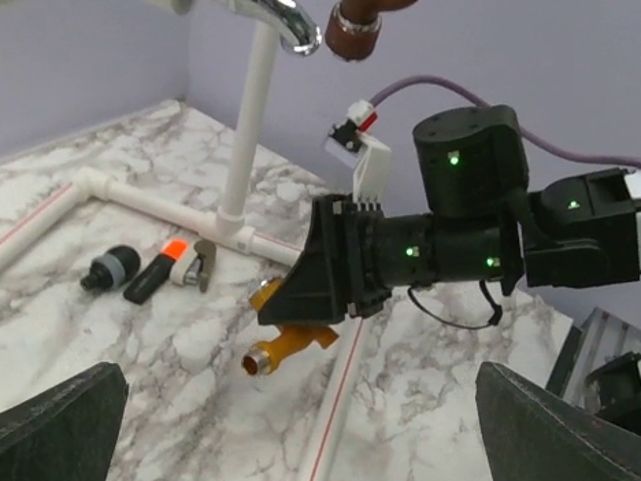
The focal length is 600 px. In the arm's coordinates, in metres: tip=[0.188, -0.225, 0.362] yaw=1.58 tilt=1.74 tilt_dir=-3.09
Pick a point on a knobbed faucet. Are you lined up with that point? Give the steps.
Knobbed faucet: pixel (286, 344)
Spot straight below the gripper: below the picture
Gap right in the picture ≈ 0.034 m
Gap up in the picture ≈ 0.258 m
Picture right, in the arm's axes = (cos(yaw), sin(yaw)) = (cos(1.58), sin(1.58)) = (-0.009, 1.000)
Picture up, in the arm's axes = (-sin(yaw), cos(yaw)) = (-1.000, -0.009)
Move = gap right · picture right + gap up · picture up = 0.034 · (-0.009, 1.000) + 0.258 · (-1.000, -0.009) = (-0.258, 0.032) m
Goal = tip + move = (0.188, -0.225) + (-0.258, 0.032) = (-0.070, -0.193) m
Distance to move = √((-0.258)² + 0.032²) = 0.260 m
Lined up (within 0.02 m)? 0.260 ≥ 0.02, so no
